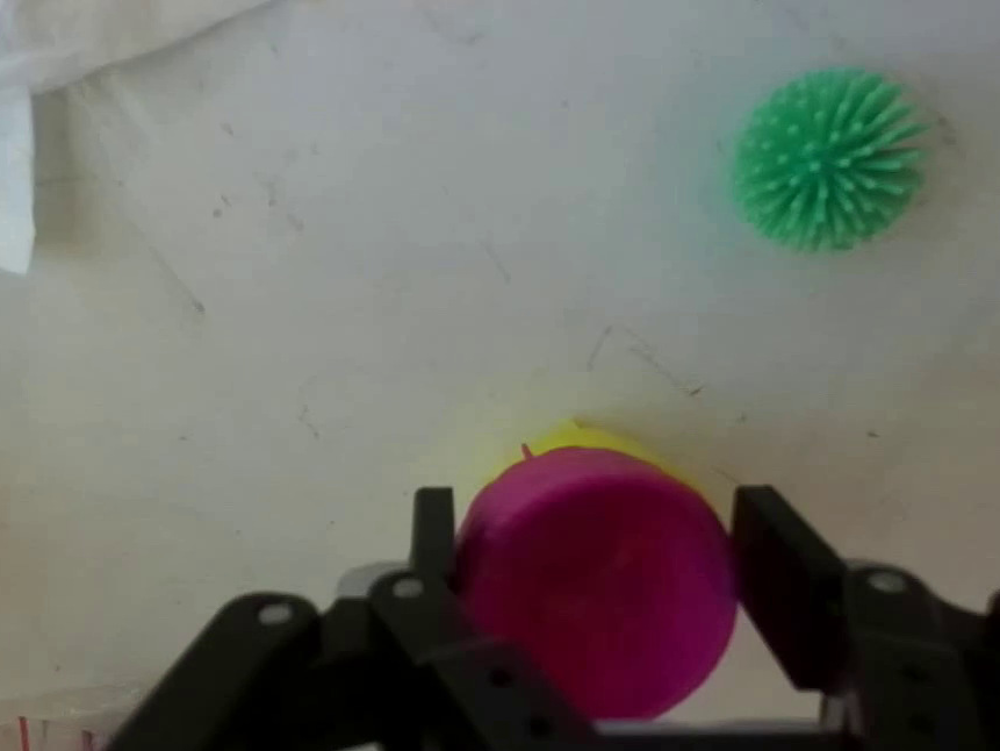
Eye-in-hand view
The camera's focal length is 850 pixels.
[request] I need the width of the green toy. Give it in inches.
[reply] The span of the green toy from edge to edge is 1.6 inches.
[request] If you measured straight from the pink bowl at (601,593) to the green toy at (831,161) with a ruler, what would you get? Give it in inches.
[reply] As the crow flies, the pink bowl to the green toy is 4.1 inches.
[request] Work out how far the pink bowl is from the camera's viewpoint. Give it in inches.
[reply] As far as I can tell, the pink bowl is 7.2 inches from the camera.
